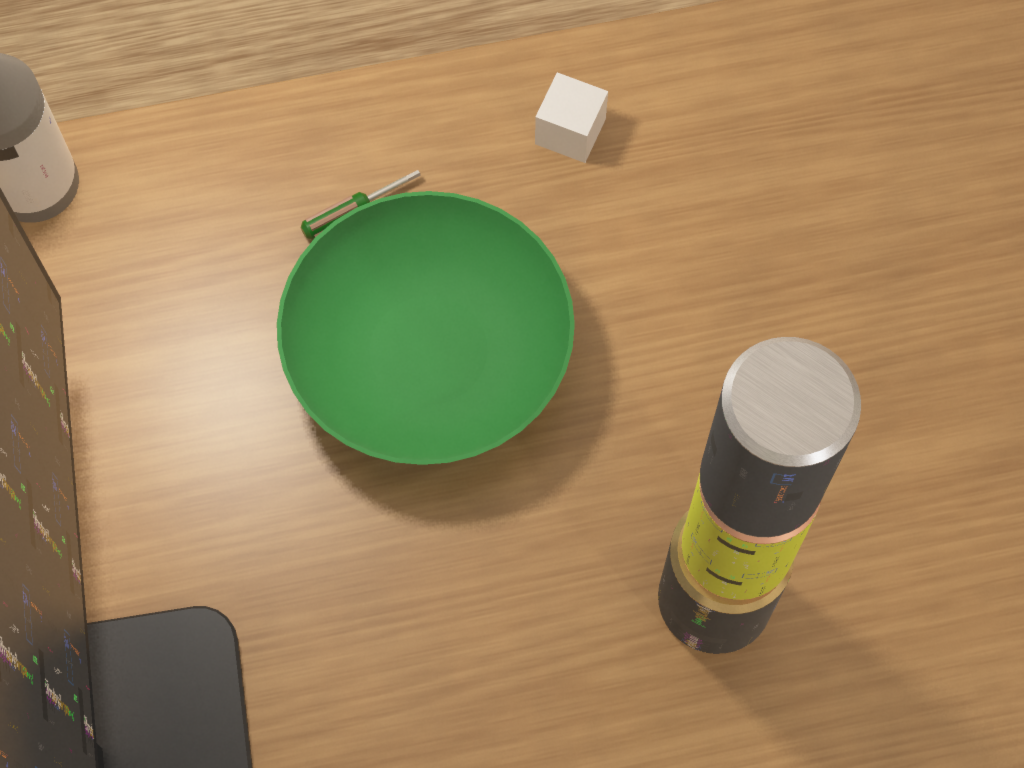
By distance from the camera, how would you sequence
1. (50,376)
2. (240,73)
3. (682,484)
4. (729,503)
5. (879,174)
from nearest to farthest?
1. (729,503)
2. (50,376)
3. (682,484)
4. (879,174)
5. (240,73)

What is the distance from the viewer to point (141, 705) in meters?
1.167

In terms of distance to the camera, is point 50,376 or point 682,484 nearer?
point 50,376

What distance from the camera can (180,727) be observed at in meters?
1.162

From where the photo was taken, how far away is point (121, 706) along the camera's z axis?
116.7 centimetres

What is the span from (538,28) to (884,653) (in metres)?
1.370

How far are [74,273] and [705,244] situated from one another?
441 millimetres

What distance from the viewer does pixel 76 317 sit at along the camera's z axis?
1277 mm

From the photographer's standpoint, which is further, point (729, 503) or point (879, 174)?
point (879, 174)

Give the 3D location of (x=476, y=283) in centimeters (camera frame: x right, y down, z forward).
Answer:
(-2.5, -6.9, 127.8)

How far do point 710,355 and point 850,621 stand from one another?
20.4 centimetres

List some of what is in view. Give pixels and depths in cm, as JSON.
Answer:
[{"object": "cube", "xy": [571, 117], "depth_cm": 129.0}, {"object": "can", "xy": [778, 435], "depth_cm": 86.8}]

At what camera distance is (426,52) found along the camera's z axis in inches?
93.47

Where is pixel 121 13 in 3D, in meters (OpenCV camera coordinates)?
(-0.505, -0.480, 2.396)

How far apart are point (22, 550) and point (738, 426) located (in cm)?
38.2

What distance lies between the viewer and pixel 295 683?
118.3cm

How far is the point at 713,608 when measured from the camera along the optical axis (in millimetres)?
1091

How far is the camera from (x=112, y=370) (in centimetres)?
126.3
